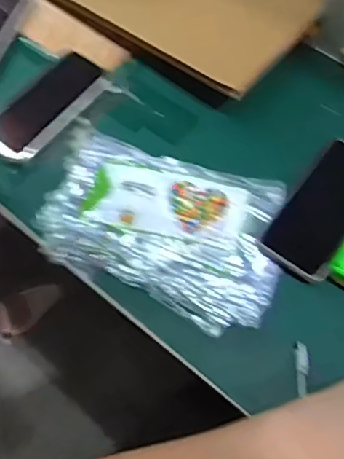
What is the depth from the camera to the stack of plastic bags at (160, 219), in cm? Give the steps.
Edge pixels: (42, 204), (281, 271)
True size parallel to the image plane: about 25.5 cm
Size in the image = sqrt((281 - 42)^2 + (271 - 204)^2) = 248 px
Focal length: about 550 px
Depth = focal length * true size / size in the image = 550 * 25.5 / 248 = 56.6 cm
